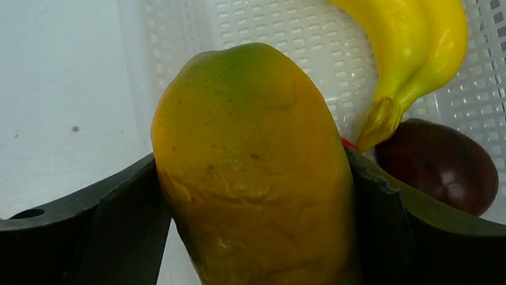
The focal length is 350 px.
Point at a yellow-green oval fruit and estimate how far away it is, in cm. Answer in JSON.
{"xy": [254, 190], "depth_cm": 9.1}
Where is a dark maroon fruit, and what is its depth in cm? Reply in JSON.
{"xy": [439, 163], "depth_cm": 23.5}
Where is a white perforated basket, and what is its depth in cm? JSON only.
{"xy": [161, 4], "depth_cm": 24.6}
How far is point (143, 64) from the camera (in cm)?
21.7
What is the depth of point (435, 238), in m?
0.066
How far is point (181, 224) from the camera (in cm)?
10.2
